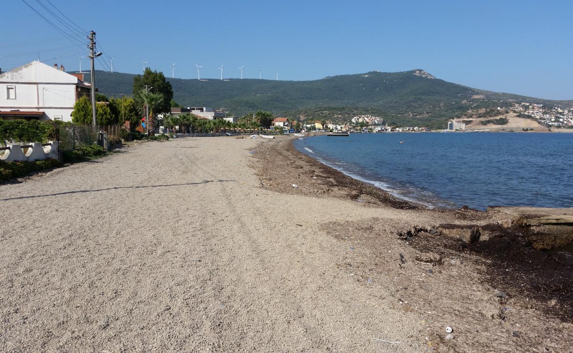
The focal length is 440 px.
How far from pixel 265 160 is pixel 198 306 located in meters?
27.9

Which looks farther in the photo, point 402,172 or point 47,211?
point 402,172

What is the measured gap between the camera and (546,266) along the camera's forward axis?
895cm

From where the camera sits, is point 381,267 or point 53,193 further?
point 53,193

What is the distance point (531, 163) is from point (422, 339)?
142 feet

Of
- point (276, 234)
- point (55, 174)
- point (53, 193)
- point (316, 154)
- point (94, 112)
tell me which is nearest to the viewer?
point (276, 234)

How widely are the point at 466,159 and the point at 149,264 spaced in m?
46.4

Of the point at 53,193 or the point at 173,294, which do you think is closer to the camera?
the point at 173,294

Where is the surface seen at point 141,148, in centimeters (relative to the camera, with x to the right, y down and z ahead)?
(-1234, -234, 3738)

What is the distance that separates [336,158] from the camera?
4691 centimetres

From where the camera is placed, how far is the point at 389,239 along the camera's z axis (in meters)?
9.76

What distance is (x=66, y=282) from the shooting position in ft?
19.6

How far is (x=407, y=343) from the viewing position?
16.5 feet

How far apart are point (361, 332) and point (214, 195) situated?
9.48 meters

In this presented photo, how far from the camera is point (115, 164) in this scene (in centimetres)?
2253

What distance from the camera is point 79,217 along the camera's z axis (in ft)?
32.5

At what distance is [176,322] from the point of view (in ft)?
16.7

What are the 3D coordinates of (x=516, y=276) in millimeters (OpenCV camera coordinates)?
(4262, 1840, 8141)

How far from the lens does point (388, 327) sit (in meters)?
5.38

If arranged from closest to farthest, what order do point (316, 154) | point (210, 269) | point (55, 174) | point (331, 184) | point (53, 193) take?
point (210, 269), point (53, 193), point (55, 174), point (331, 184), point (316, 154)

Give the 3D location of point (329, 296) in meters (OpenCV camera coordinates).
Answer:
(0.61, 1.69, 6.22)

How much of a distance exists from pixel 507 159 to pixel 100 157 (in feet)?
137

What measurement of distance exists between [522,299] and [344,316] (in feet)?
10.6
